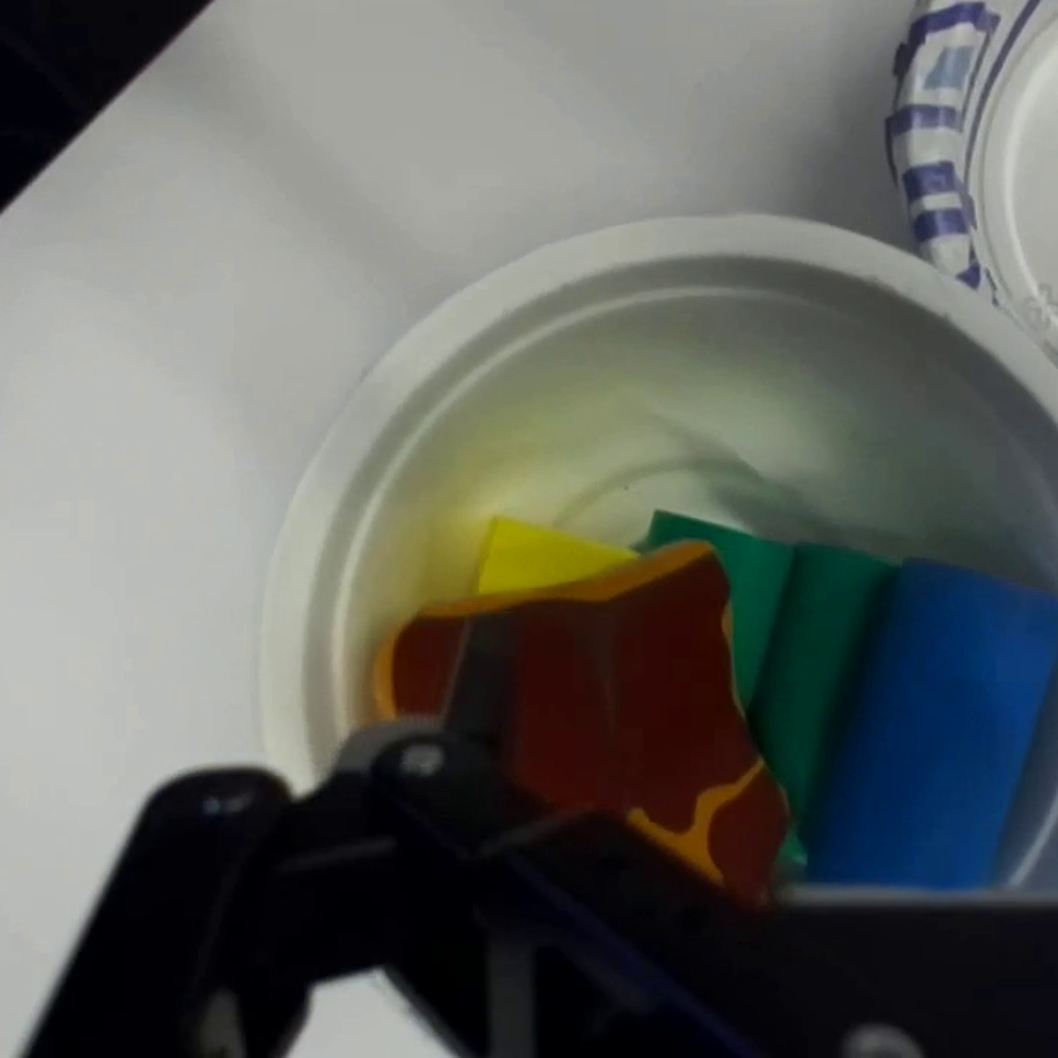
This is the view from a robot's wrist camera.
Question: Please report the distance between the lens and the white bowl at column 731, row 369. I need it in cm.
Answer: 21.5

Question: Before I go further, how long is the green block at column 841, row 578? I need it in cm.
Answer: 4.9

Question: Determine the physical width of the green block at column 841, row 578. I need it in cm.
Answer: 1.8

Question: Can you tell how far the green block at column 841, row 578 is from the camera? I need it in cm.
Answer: 22.4

